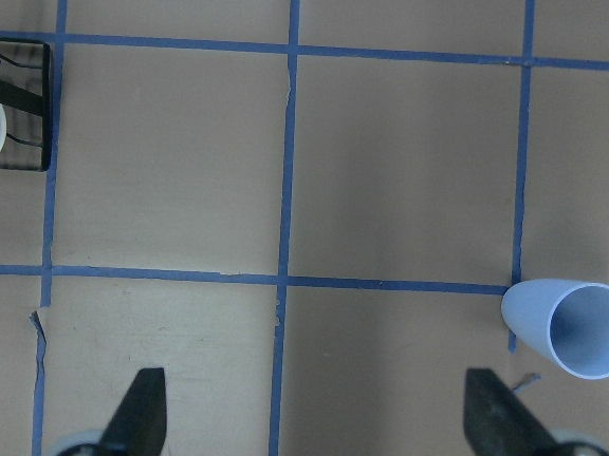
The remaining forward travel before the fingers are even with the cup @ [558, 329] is 12.5 in.
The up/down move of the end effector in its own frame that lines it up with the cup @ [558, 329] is 4.0 in down.
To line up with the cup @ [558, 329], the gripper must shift right.
